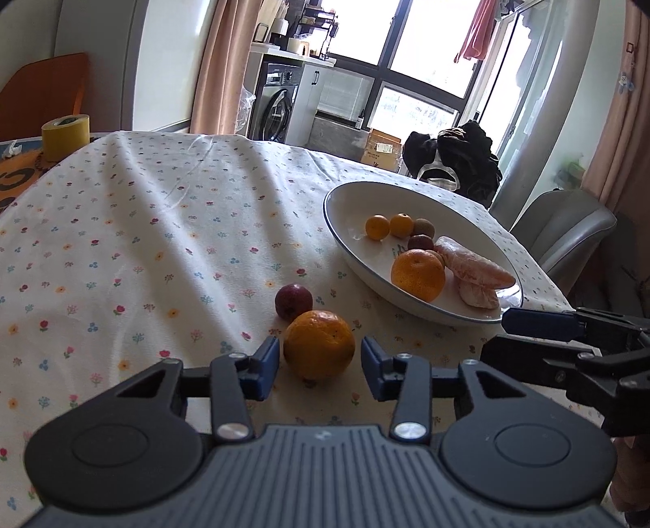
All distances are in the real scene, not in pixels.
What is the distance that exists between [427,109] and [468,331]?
275.0 centimetres

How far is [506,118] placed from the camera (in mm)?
1263

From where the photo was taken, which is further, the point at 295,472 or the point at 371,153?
the point at 371,153

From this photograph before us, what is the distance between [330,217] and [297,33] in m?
2.76

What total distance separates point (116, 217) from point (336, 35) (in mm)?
2875

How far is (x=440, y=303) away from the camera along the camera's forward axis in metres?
0.24

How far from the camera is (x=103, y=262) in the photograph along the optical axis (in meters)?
0.18

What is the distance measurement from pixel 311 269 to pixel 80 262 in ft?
0.60

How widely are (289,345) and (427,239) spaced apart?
18.6 cm

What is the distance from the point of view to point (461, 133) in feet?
3.65

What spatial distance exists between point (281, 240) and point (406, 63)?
2721mm

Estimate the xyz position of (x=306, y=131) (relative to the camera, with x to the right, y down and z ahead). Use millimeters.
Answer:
(-137, -1231, 2470)

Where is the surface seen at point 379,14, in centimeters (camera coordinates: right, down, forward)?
(51.7, -230.7, 194.2)

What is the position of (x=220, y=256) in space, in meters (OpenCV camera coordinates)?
(-0.078, -0.012, 0.225)

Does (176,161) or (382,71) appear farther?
(382,71)

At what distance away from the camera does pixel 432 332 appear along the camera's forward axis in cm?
22.2

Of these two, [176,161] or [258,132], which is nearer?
[176,161]

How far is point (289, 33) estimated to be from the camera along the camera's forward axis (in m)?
2.07

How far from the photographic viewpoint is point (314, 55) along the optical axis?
2093 mm

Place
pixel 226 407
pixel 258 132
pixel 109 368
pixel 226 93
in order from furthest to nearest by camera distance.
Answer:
1. pixel 258 132
2. pixel 226 93
3. pixel 109 368
4. pixel 226 407

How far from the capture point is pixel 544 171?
100.3 cm

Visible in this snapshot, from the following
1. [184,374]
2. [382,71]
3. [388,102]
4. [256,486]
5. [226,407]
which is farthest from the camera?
[388,102]

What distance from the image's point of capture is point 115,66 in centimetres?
57.9
